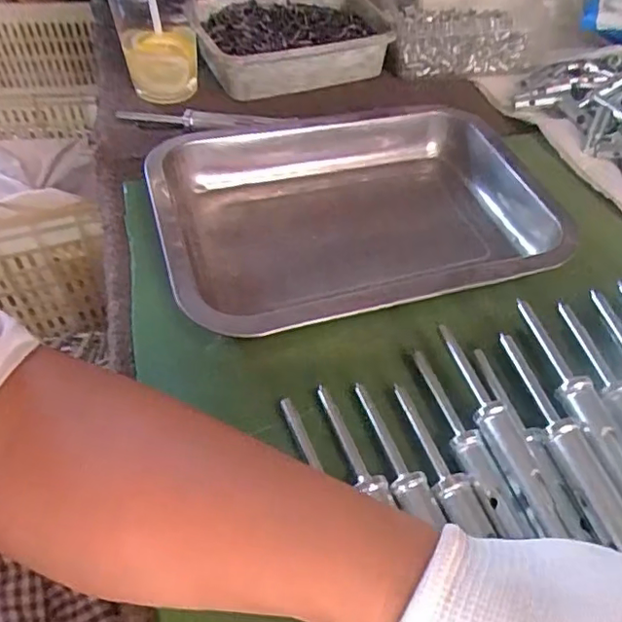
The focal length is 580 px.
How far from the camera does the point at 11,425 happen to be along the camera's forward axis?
24.7 cm

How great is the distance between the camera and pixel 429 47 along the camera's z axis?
552 mm

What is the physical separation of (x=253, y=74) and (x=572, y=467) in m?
0.405

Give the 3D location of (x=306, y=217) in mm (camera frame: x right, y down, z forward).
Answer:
(-3, -68, 422)

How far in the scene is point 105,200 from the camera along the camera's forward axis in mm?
442

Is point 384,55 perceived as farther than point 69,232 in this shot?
No

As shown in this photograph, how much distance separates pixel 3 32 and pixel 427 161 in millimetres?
1411

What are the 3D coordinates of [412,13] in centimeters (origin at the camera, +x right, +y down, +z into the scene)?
(10.7, -31.2, 60.8)

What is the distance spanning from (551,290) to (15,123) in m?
1.130

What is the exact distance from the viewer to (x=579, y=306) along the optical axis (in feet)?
1.219

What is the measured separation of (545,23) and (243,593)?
2.089ft

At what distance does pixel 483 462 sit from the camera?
288 millimetres

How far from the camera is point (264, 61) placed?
1.677 ft

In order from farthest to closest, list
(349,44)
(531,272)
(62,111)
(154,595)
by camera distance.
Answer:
(62,111) → (349,44) → (531,272) → (154,595)

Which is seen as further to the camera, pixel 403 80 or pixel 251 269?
pixel 403 80

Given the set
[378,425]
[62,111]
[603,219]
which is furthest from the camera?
[62,111]

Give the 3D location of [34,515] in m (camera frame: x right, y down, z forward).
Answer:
(-0.109, 0.081, 0.235)

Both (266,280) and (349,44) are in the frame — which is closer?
(266,280)

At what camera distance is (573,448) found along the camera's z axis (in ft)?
0.907

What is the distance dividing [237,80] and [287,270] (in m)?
0.228

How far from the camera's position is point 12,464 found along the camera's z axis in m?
0.239

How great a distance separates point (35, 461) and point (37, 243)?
749 mm

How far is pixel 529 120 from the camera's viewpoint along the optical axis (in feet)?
1.687
